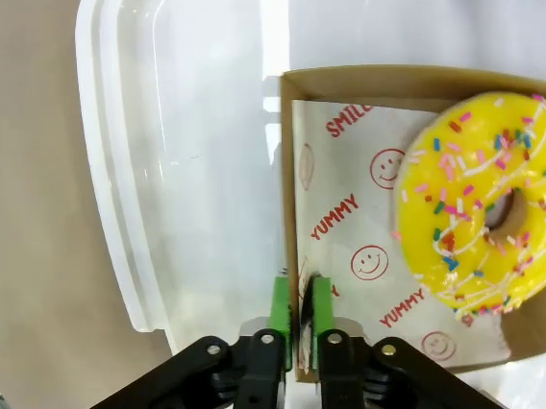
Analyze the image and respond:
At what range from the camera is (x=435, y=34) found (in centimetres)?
11.4

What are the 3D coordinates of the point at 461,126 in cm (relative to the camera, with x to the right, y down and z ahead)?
(6.3, -2.6, 10.3)

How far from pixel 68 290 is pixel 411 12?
0.23 metres

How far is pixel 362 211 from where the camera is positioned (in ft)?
0.47

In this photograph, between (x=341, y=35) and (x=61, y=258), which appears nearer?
(x=341, y=35)

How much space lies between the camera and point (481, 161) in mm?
101

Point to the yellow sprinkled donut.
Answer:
[493, 206]

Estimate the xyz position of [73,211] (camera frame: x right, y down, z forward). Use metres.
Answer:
(-0.107, 0.004, 0.166)

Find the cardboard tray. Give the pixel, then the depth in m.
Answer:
(411, 83), 0.111 m

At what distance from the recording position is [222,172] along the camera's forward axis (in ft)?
0.46

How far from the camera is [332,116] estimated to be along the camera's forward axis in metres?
0.13

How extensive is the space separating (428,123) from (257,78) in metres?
0.07

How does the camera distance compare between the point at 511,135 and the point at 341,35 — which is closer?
the point at 511,135

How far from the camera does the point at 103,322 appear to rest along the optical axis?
188mm

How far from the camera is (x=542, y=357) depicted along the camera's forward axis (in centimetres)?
16.3

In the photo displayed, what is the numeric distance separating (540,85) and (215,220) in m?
0.14

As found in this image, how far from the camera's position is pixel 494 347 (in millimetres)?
142

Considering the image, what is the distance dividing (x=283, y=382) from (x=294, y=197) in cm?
6.5
